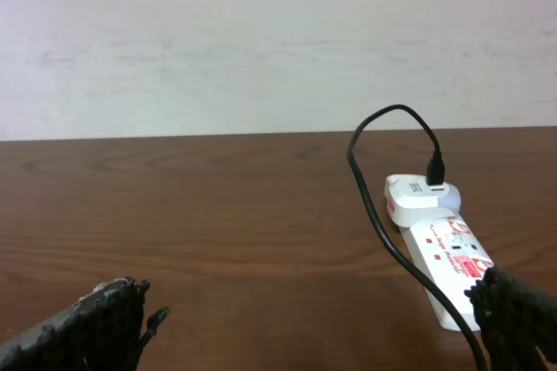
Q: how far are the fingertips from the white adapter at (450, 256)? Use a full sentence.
From the fingertips, the distance to the white adapter at (450, 256) comes to 24.6 cm.
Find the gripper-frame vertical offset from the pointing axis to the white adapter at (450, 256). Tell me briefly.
You'd move 11.2 cm down.
